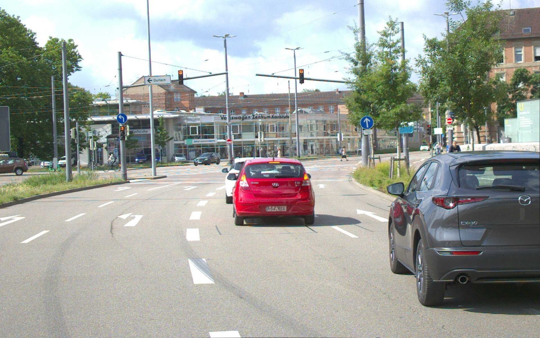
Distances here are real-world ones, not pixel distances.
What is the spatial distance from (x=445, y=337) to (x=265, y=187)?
12.5 m

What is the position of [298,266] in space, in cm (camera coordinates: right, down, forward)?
(42, 137, 1320)

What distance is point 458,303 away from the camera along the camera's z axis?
9.10 meters

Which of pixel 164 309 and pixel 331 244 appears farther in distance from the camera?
pixel 331 244

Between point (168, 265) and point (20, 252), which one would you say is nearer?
point (168, 265)

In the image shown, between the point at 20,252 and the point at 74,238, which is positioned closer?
the point at 20,252

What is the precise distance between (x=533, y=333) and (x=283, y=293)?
126 inches

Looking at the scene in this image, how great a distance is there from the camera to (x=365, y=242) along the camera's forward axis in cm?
1662

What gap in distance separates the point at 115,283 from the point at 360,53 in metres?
36.6

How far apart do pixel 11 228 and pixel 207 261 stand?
8.26 meters

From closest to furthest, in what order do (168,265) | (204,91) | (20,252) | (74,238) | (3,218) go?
(168,265)
(20,252)
(74,238)
(3,218)
(204,91)

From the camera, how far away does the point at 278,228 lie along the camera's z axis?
1998cm

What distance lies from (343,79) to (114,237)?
38308mm

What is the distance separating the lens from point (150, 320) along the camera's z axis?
352 inches

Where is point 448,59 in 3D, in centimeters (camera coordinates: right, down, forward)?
(445, -260, 2372)

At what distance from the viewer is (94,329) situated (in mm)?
8539

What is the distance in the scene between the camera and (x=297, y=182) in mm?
20374

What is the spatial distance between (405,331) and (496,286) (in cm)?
90

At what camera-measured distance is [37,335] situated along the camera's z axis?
8401 mm

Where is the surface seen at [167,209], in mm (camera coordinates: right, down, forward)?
(-2806, 1226, 26789)

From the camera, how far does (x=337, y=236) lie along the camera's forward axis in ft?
58.9

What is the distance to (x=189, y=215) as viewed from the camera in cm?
2452

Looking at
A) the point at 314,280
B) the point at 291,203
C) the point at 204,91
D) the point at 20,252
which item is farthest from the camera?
the point at 204,91
